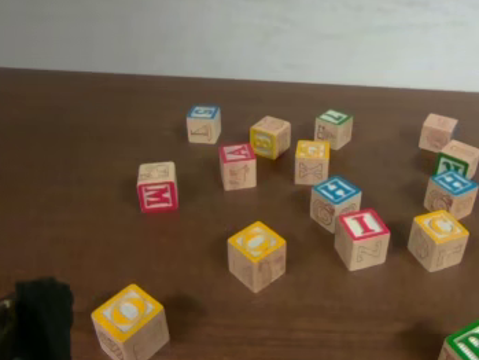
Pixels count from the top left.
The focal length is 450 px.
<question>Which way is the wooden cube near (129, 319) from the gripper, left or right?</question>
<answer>left</answer>
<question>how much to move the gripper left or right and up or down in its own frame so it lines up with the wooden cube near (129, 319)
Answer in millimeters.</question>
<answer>90 millimeters left; 129 millimeters down</answer>
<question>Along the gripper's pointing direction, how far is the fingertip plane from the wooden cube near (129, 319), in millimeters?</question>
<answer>111 millimeters</answer>
